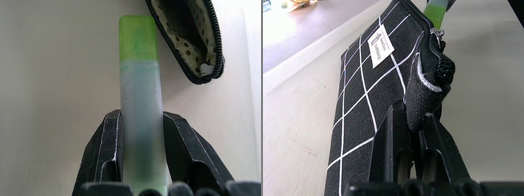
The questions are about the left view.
> what depth is the light-green cap at (138, 38) at
[inches]
3.7 inches
> For my lab report, what is the width of the light-green cap at (138, 38)? [inches]
0.9 inches
